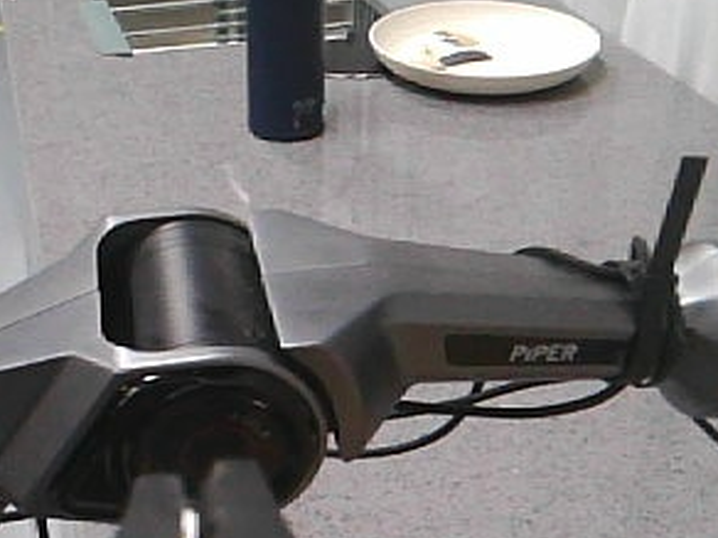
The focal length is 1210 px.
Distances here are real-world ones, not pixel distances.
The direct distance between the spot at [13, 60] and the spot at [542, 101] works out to fifty-four centimetres.
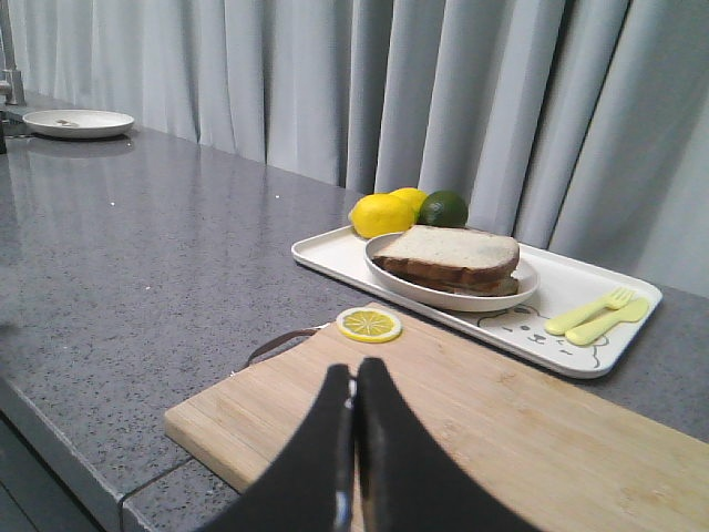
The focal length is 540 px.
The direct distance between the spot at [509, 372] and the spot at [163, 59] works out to one hundred ten centimetres.
